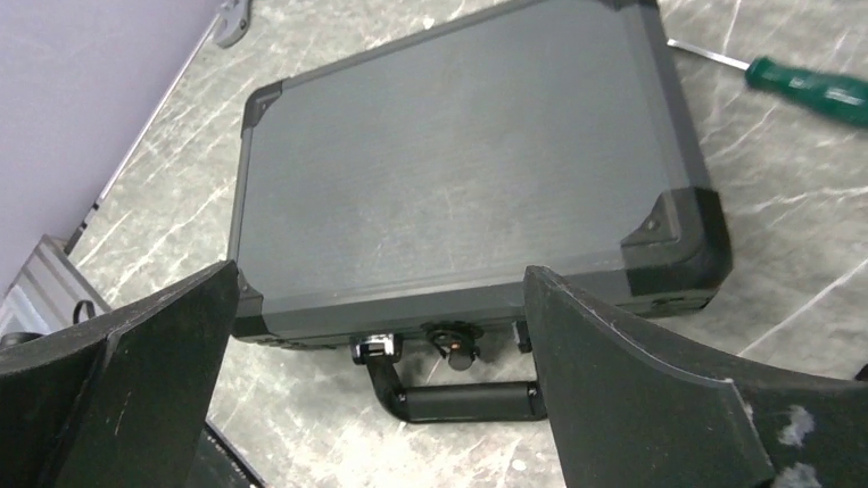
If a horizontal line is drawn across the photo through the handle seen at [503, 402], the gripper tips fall above it.
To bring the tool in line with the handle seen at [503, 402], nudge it right.
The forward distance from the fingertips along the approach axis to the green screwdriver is 17.0 centimetres.
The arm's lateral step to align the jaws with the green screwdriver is 27.5 centimetres right.
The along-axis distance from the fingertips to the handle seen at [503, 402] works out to 3.2 centimetres.
